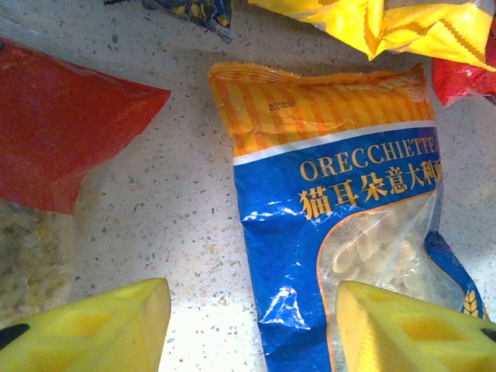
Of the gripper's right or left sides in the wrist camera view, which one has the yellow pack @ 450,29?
right
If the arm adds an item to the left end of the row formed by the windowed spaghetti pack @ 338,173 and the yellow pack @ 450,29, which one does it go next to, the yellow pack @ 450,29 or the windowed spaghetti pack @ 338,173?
the windowed spaghetti pack
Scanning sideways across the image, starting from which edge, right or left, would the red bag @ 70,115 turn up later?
right
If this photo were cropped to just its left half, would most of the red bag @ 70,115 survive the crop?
yes
